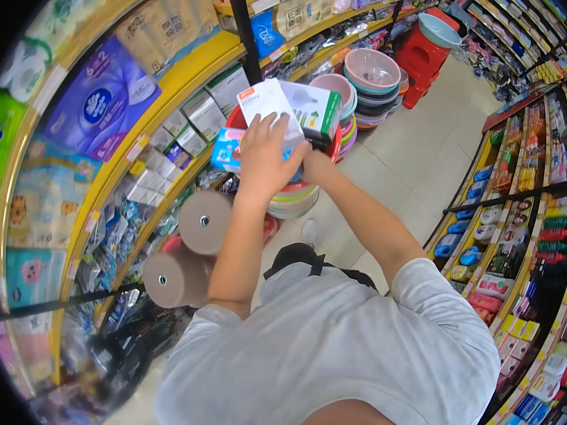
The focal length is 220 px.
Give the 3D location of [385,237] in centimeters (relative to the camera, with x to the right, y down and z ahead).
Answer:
(18.0, 4.4, 35.4)

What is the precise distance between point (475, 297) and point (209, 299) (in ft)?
3.31

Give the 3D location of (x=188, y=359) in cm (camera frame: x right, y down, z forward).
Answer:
(-12.1, 17.8, 20.3)

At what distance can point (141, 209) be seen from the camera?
73.7 centimetres

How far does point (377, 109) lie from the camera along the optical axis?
1083 millimetres

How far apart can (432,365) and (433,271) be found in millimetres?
172

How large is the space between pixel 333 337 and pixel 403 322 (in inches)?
3.59

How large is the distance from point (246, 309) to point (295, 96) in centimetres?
52.8

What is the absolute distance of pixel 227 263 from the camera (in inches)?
14.13

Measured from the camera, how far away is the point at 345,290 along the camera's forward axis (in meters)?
0.35

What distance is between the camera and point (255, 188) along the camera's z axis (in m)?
0.34

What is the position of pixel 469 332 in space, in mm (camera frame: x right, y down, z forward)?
(213, 140, 151)

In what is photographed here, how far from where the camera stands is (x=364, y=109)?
1085 mm

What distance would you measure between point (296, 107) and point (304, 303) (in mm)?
468

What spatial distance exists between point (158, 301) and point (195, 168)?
1.931 ft

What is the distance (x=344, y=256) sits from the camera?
1336 millimetres

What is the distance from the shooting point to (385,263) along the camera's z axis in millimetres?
359

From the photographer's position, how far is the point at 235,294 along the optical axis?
0.36 metres
